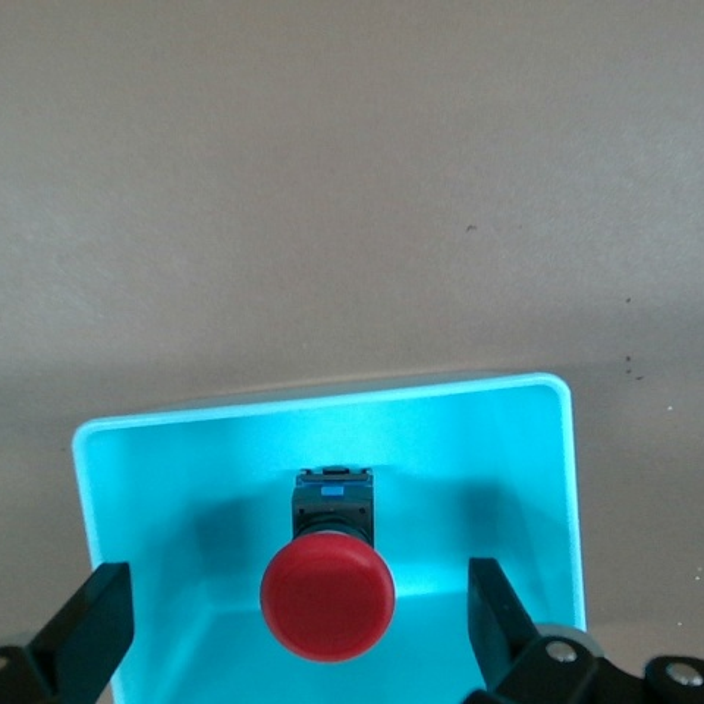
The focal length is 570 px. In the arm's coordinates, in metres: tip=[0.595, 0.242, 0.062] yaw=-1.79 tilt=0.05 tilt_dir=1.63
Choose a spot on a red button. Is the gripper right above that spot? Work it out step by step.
Red button: at (326, 594)
Spot straight below the gripper: (303, 573)
Error right in the picture ≈ 0.008 m
Error up in the picture ≈ -0.002 m
Picture right, in the arm's axes = (cos(yaw), sin(yaw)) = (cos(-1.79), sin(-1.79)) = (-0.217, -0.976)
Picture up, in the arm's axes = (-sin(yaw), cos(yaw)) = (0.976, -0.217)
Move = error right × picture right + error up × picture up = 0.008 × (-0.217, -0.976) + (-0.002) × (0.976, -0.217) = (-0.004, -0.007) m
New position = tip + move = (0.595, 0.242) + (-0.004, -0.007) = (0.591, 0.235) m
Distance to move = √((-0.004)² + (-0.007)²) = 0.008 m
Lined up (within 0.02 m)? 0.008 < 0.02, so yes
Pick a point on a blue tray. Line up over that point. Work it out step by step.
Blue tray: at (185, 490)
Spot straight below the gripper: (303, 573)
Error right in the picture ≈ -0.054 m
Error up in the picture ≈ 0.004 m
Picture right, in the arm's axes = (cos(yaw), sin(yaw)) = (cos(-1.79), sin(-1.79)) = (-0.217, -0.976)
Picture up, in the arm's axes = (-sin(yaw), cos(yaw)) = (0.976, -0.217)
Move = error right × picture right + error up × picture up = -0.054 × (-0.217, -0.976) + 0.004 × (0.976, -0.217) = (0.016, 0.052) m
New position = tip + move = (0.595, 0.242) + (0.016, 0.052) = (0.611, 0.294) m
Distance to move = √(0.016² + 0.052²) = 0.054 m
Lined up to begin with (within 0.02 m)? 0.054 ≥ 0.02, so no
